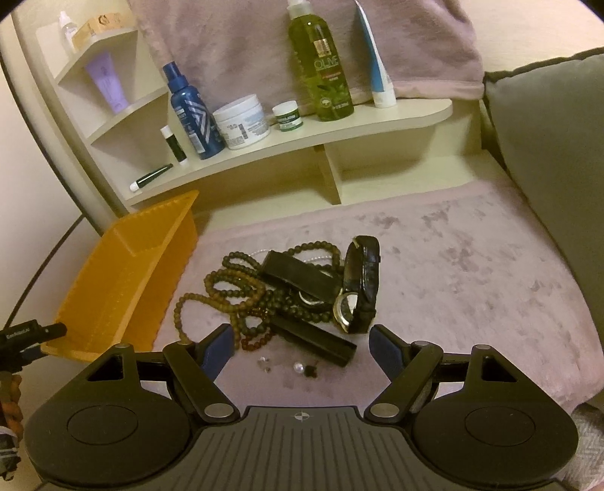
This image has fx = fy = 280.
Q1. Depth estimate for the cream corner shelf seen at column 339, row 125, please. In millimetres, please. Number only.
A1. 300

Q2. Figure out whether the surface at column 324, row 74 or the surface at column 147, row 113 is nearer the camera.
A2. surface at column 324, row 74

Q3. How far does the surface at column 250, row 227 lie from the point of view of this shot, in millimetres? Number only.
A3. 395

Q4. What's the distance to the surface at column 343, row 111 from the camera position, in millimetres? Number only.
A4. 309

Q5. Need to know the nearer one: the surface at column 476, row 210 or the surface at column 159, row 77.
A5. surface at column 476, row 210

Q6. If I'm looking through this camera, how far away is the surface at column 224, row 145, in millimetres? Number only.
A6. 390

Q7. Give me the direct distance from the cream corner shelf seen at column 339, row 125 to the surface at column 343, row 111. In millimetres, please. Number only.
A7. 28

